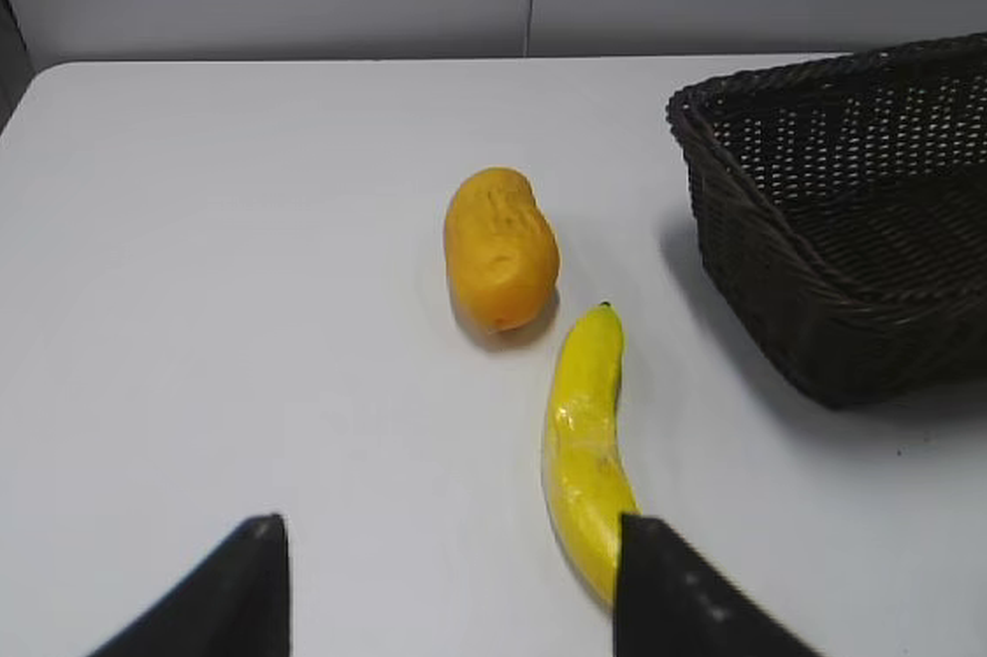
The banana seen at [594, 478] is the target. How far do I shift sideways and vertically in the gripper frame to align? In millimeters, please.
58 right, then 91 down

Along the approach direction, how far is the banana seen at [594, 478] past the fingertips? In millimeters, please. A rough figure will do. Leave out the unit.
185

